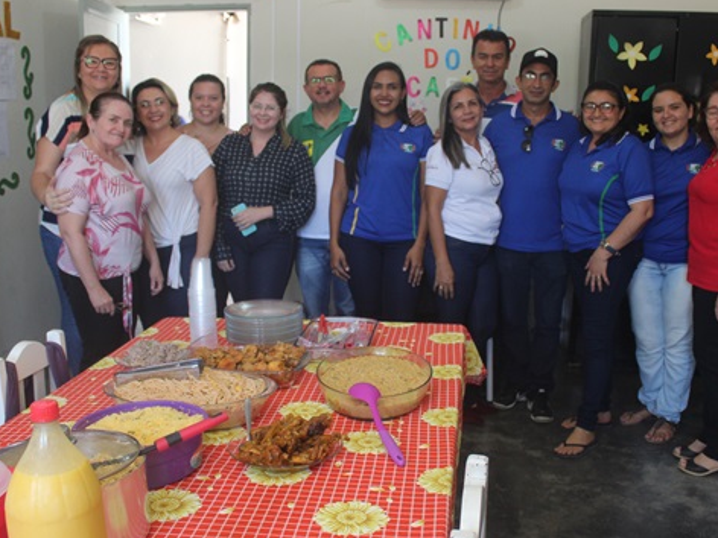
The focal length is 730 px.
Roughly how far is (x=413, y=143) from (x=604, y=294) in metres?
0.96

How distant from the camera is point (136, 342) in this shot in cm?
185

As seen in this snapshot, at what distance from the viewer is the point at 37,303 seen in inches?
147

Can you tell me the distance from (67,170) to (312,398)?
126cm

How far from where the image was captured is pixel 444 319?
3.06 meters

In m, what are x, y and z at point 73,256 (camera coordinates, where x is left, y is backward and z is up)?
(0.90, -2.33, 0.04)

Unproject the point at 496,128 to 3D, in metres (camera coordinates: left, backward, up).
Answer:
(-0.57, -3.00, 0.58)

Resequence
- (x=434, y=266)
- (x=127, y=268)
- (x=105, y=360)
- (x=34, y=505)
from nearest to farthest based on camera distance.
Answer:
1. (x=34, y=505)
2. (x=105, y=360)
3. (x=127, y=268)
4. (x=434, y=266)

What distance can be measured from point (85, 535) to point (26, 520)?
2.5 inches

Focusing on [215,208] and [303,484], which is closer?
[303,484]

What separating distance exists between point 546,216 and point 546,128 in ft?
1.18

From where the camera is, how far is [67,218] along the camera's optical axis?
90.3 inches

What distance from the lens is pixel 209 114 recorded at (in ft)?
10.3

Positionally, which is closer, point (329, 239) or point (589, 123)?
point (589, 123)

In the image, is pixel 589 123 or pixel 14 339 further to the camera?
pixel 14 339

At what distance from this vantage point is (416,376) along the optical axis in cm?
154

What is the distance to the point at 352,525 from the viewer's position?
3.50 ft

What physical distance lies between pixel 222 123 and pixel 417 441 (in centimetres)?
241

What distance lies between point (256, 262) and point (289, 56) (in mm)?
1725

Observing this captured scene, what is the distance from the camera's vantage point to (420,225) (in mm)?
3043

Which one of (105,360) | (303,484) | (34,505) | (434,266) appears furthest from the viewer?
(434,266)

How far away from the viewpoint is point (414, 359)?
1659 millimetres

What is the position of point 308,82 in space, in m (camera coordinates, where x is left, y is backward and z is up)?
(0.22, -3.12, 0.80)
